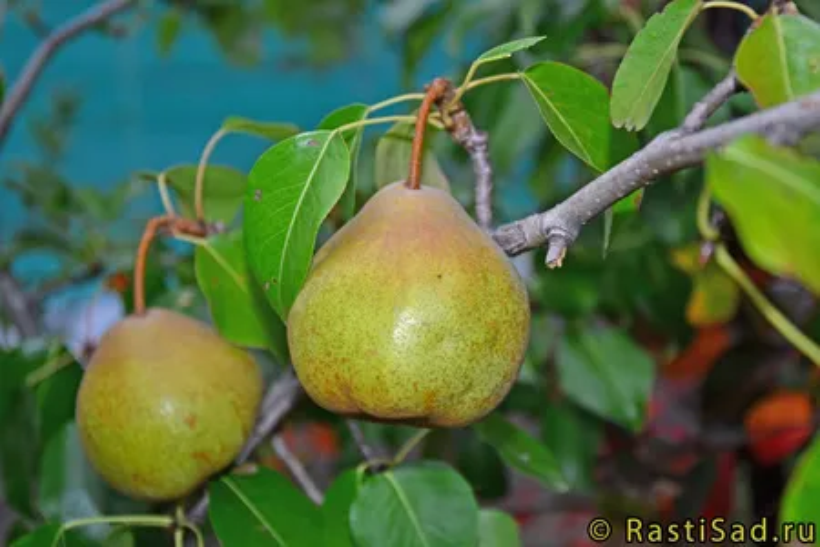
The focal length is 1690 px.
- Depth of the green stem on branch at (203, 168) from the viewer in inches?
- 27.0 inches.
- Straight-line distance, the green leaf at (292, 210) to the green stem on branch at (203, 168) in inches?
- 5.9 inches.
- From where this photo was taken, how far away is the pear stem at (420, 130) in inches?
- 21.6 inches.
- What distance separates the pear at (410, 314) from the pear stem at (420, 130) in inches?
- 2.9 inches.
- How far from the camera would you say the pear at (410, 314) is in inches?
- 20.0 inches.
